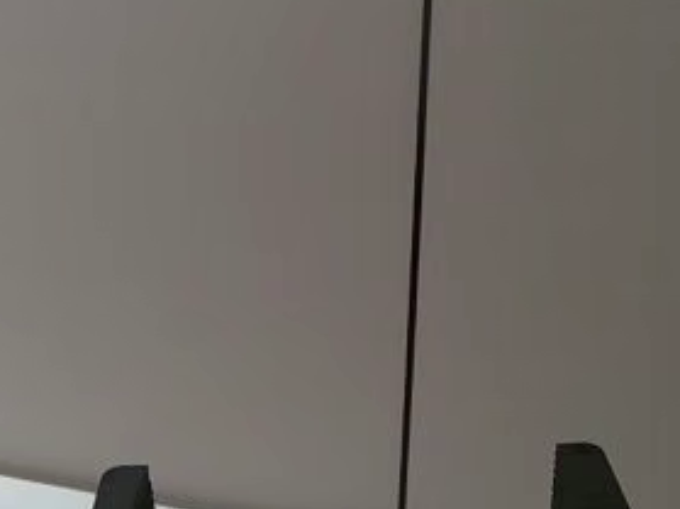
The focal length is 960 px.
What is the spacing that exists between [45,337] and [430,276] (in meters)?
0.24

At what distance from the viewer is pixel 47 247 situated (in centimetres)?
56.0

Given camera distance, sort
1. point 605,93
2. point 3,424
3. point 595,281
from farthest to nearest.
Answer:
point 3,424
point 595,281
point 605,93

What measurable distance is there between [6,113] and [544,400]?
337 millimetres

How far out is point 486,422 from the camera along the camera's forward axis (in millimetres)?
514

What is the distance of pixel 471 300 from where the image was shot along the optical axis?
49.6cm

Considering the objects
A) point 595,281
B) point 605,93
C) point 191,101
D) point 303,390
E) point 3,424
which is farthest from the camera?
point 3,424

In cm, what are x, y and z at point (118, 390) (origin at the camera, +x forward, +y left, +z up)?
(57.6, 13.3, -8.2)

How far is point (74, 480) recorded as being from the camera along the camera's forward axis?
0.60m

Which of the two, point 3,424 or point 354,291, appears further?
point 3,424

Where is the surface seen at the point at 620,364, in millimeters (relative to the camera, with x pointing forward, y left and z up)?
(483, -140, -55)

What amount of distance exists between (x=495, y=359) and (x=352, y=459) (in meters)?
0.10

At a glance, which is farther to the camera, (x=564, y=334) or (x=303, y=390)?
(x=303, y=390)

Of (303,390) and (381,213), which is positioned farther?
(303,390)

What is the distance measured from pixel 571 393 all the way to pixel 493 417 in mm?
44

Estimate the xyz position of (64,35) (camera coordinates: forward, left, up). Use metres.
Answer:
(0.516, 0.149, 0.119)

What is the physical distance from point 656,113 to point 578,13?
58mm

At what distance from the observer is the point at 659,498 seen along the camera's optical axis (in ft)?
1.64

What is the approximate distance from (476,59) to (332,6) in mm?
76

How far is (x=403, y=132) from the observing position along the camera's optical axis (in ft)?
1.57

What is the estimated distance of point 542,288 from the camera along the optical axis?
0.48m

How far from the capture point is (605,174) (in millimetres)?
456

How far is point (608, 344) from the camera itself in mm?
481
